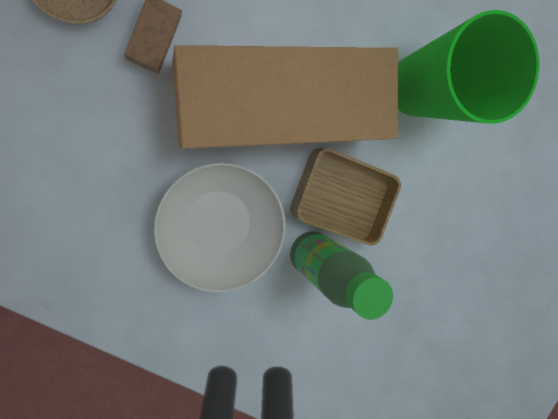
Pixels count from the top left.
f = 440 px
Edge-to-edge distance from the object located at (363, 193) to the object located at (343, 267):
0.2 inches
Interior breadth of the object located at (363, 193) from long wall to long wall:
2.5 inches
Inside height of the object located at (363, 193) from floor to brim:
0.8 inches
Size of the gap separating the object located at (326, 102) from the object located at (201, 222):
0.5 inches
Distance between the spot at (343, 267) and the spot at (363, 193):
4.9 inches
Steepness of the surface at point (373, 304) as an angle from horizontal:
0 deg
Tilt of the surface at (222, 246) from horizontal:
0 deg
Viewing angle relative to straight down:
17 deg
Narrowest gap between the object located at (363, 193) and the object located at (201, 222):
0.6 inches
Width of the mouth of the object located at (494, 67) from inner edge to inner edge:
3.0 inches
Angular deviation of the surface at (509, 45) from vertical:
6 deg
